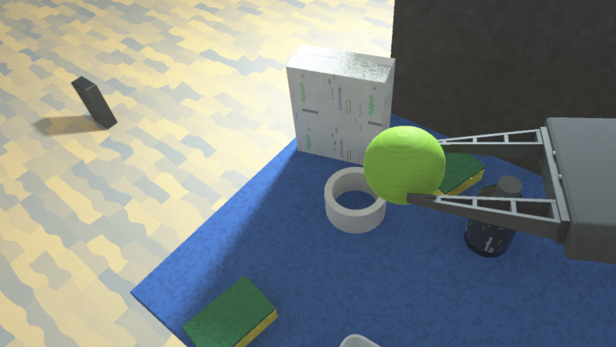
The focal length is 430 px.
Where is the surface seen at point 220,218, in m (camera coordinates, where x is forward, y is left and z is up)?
(0.724, 0.149, -0.076)

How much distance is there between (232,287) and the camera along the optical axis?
0.605 metres

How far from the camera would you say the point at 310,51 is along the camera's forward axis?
27.10 inches

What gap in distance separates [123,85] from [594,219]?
221.9cm

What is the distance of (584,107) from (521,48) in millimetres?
169

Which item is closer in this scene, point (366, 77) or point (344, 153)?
point (366, 77)

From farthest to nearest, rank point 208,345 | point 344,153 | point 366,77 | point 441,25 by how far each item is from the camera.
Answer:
point 441,25 → point 344,153 → point 366,77 → point 208,345

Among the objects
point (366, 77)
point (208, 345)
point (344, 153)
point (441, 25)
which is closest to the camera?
point (208, 345)

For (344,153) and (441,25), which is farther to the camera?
(441,25)

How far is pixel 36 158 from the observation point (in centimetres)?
185.1

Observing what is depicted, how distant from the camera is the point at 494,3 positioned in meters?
0.807

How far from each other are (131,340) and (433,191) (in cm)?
122.1

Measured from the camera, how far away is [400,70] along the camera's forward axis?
3.481 feet

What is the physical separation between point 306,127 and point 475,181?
1.002ft

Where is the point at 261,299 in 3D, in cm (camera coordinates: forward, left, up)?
(59.0, 6.5, -17.4)

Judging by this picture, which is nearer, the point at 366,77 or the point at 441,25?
the point at 366,77

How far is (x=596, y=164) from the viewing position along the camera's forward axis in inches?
13.46

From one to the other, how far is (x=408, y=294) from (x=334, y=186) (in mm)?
203

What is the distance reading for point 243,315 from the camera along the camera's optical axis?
57.6 cm

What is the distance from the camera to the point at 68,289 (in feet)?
4.679

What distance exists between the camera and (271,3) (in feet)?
8.435

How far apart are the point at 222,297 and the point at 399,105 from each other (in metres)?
0.746

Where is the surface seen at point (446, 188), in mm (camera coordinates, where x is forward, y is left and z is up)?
(681, -223, -25)
